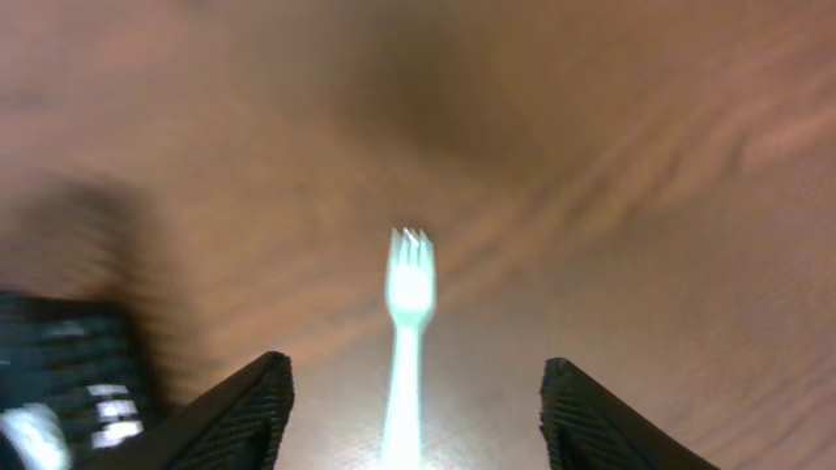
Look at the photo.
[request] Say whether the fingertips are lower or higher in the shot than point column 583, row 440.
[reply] higher
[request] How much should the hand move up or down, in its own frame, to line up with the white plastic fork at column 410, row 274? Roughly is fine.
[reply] down by 6 centimeters
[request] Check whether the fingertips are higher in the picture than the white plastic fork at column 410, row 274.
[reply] no
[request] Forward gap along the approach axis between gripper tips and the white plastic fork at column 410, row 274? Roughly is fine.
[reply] roughly 16 centimeters
